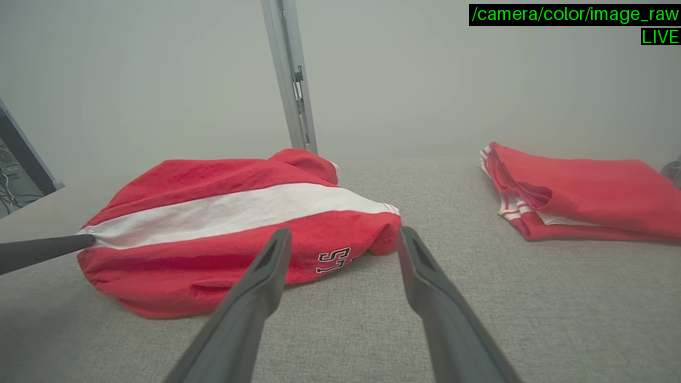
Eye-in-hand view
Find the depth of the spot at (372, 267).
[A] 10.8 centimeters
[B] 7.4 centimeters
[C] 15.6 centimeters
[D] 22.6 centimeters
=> [D] 22.6 centimeters
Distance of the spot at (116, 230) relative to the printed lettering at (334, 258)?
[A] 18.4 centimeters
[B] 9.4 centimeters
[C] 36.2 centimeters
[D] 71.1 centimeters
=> [A] 18.4 centimeters
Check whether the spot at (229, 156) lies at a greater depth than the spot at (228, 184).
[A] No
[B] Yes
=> [B] Yes
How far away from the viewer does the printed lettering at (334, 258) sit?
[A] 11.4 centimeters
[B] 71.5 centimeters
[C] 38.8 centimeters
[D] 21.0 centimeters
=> [D] 21.0 centimeters
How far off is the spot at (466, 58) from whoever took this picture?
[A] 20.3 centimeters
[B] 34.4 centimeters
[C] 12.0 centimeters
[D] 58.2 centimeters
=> [D] 58.2 centimeters
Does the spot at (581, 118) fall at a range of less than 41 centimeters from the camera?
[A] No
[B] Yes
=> [A] No
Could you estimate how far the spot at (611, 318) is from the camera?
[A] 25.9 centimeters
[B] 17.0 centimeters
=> [B] 17.0 centimeters
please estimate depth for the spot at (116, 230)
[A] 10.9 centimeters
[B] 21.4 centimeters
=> [B] 21.4 centimeters
